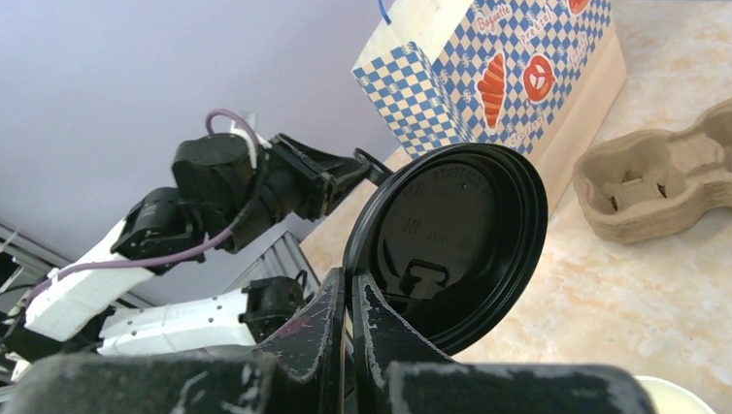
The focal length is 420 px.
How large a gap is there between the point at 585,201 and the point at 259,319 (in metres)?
0.392

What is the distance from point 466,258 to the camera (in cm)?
18.0

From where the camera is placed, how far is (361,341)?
8.5 cm

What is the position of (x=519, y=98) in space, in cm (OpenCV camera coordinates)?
(16.6, -11.7, 45.8)

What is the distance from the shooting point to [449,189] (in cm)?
16.2

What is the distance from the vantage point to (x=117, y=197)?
0.711 m

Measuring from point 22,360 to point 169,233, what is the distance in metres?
0.282

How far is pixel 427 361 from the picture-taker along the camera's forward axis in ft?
0.242

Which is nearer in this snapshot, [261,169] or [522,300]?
[261,169]

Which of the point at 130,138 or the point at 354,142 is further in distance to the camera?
the point at 354,142

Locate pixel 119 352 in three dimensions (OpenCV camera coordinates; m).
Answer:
(-0.310, 0.183, 0.516)

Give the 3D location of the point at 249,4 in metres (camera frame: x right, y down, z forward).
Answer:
(-0.185, -0.323, 0.673)

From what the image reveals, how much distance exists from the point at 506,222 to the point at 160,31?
65.2 cm

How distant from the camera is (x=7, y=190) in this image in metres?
0.638

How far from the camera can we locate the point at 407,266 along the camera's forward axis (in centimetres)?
16.5

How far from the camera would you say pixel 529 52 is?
1.502 ft

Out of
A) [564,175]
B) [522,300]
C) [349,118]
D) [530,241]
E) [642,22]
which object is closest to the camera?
[530,241]

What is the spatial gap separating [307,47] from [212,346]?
0.511 m

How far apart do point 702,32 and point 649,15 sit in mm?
99

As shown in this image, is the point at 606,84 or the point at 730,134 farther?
the point at 606,84

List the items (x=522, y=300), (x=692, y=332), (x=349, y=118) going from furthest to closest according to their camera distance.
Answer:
(x=349, y=118)
(x=522, y=300)
(x=692, y=332)

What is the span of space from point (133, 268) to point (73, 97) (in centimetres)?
35.3

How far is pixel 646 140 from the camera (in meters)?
0.433
